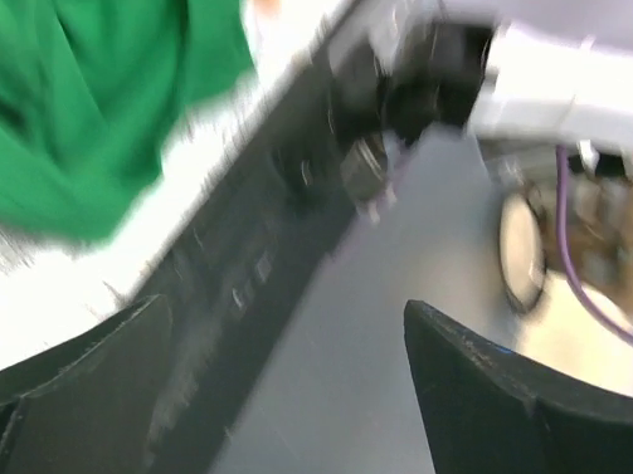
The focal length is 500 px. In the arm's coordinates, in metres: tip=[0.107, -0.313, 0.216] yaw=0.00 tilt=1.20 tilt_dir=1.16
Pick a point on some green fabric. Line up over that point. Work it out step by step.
Green fabric: at (54, 62)
Spot straight below the gripper: (46, 313)
Error right in the image ≈ -0.025 m
Error up in the image ≈ 0.125 m
Image right, in the arm's axes = (cos(yaw), sin(yaw)) = (cos(0.00), sin(0.00)) = (1.000, 0.000)
Image up, in the arm's axes = (-sin(yaw), cos(yaw)) = (0.000, 1.000)
Move = error right * image right + error up * image up = -0.025 * (1.000, 0.000) + 0.125 * (0.000, 1.000) = (-0.025, 0.125) m
Target = tip + move = (0.107, -0.313) + (-0.025, 0.125) = (0.082, -0.188) m
Distance to move = sqrt((-0.025)^2 + 0.125^2) = 0.127 m
Lined up before moving (within 0.02 m)? 0.127 >= 0.02, so no
